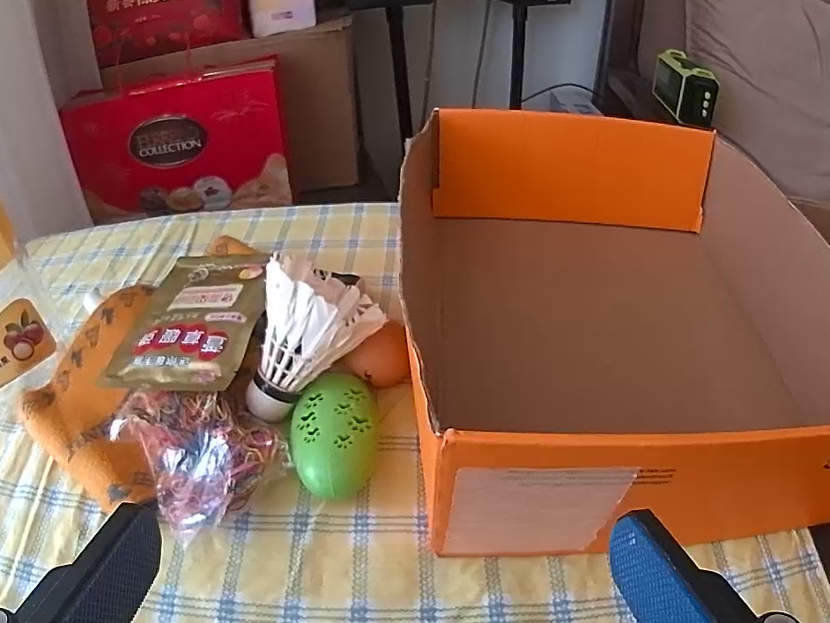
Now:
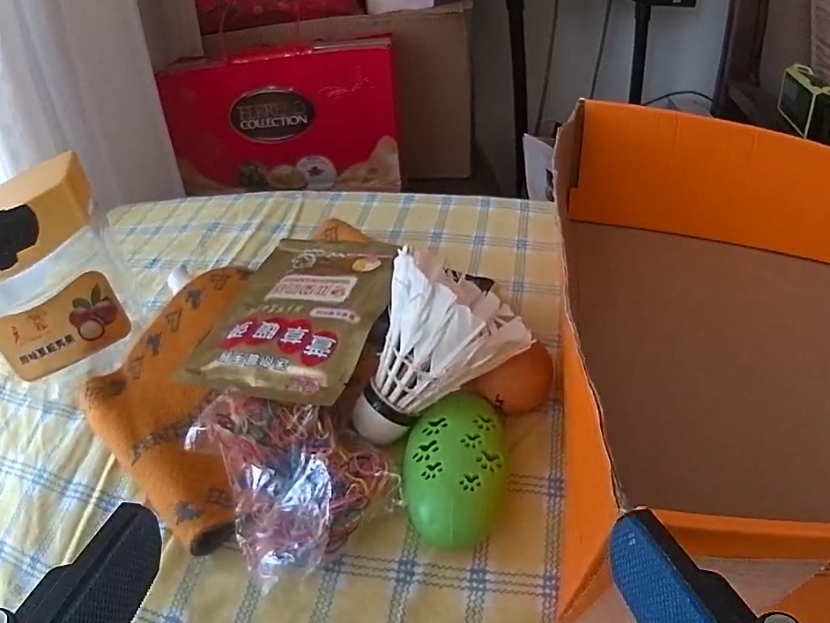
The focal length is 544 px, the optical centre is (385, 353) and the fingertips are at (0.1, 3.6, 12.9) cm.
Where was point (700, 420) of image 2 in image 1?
[554, 377]
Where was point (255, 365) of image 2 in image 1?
[162, 365]
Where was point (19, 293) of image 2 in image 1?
out of view
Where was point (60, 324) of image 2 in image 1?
out of view
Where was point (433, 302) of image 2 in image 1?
[297, 297]
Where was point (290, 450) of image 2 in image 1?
[196, 432]
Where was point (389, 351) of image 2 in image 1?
[268, 341]
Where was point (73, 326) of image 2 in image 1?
[7, 348]
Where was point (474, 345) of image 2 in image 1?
[333, 330]
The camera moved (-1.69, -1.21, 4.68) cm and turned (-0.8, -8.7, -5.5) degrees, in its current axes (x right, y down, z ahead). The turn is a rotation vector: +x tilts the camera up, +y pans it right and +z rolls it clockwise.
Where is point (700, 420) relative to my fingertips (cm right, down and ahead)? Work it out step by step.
Same point in image 1: (554, 377)
Lens distortion: too large to triangulate
Depth by eye ≈ 23.1 cm
Right of the camera ≈ 15.3 cm
Down from the camera ≈ 3.3 cm
Offset = (right, down, depth) − fingertips = (15.3, 3.3, 23.1) − (0.1, 3.6, 12.9) = (15.2, -0.3, 10.2) cm
Is that point where the fingertips would close? no
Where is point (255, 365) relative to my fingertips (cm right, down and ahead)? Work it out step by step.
Same point in image 1: (162, 365)
Lens distortion: small
Corrected for the turn = (162, 365) rotated by (0.8, 8.7, 5.5) degrees = (254, 340)
Shift in y = 340 − 365 = -25 px
Pixels from centre = 340 − 353 = -13 px
Depth = (focal length × move down − pixels from centre × move ahead) ÷ shift = (544 × (-1.21) − (-13) × 4.68) ÷ (-25) = (-658.24 − (-60.84)) ÷ (-25) = -597.4 ÷ (-25) = 23.9 cm
Right of the camera = (x − centre x) × depth ÷ focal length = (255 − 385) × 23.9 ÷ 544 = -5.7 cm
Down from the camera = (y − centre y) × depth ÷ focal length = (365 − 353) × 23.9 ÷ 544 = 0.5 cm
Offset = (right, down, depth) − fingertips = (-5.7, 0.5, 23.9) − (0.1, 3.6, 12.9) = (-5.8, -3.1, 11.0) cm
Is that point where the fingertips would close? no
